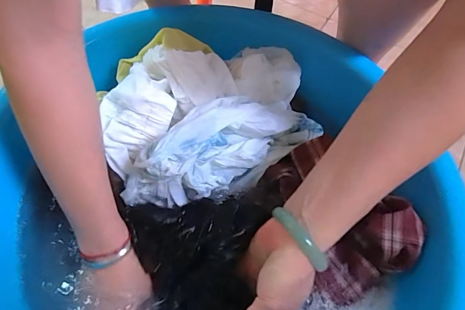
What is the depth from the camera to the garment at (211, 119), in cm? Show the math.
Opposite edges: (103, 126), (321, 127)
True size across the line of sight ≈ 26.4 cm
Apparent size = √((321 - 103)² + (127 - 126)²) = 218 px
Focal length ≈ 340 px
Distance = focal length · true size / apparent size = 340 · 26.4 / 218 = 41.2 cm
